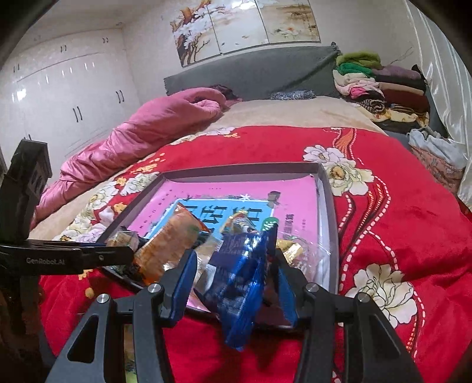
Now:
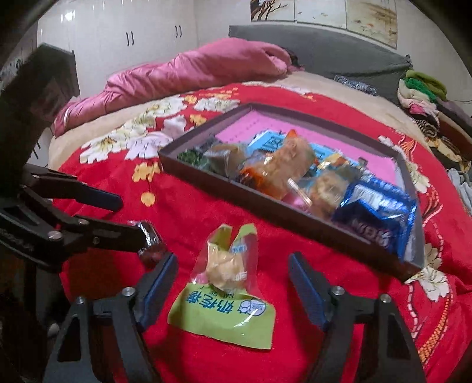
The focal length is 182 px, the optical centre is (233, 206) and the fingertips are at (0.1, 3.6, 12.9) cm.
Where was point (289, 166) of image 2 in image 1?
[165, 250]
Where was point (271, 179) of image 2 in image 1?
[147, 269]
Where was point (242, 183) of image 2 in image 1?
[132, 278]
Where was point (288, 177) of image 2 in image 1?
[164, 262]
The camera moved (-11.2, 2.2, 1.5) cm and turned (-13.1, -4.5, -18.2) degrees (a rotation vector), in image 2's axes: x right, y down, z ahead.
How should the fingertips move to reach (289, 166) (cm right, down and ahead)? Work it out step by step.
Same point in image 1: (165, 250)
Lens distortion: too large to triangulate
Depth ≈ 16.3 cm
Right of the camera ≈ 5.3 cm
Down from the camera ≈ -3.8 cm
From the fingertips = (right, down, depth) - fingertips = (5.3, -3.8, 16.3) - (0.1, 3.6, 12.9) = (5.2, -7.4, 3.4) cm
Between the fingers? no
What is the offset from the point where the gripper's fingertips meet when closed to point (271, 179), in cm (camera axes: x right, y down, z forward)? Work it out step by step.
Same point in image 1: (147, 269)
Lens distortion: too large to triangulate
Depth ≈ 15.3 cm
Right of the camera = (x - centre x) * depth / focal length = (271 - 233) * 15.3 / 182 = 3.2 cm
Down from the camera = (y - centre y) * depth / focal length = (179 - 206) * 15.3 / 182 = -2.3 cm
From the fingertips = (right, down, depth) - fingertips = (3.2, -2.3, 15.3) - (0.1, 3.6, 12.9) = (3.1, -5.9, 2.4) cm
Between the fingers? no
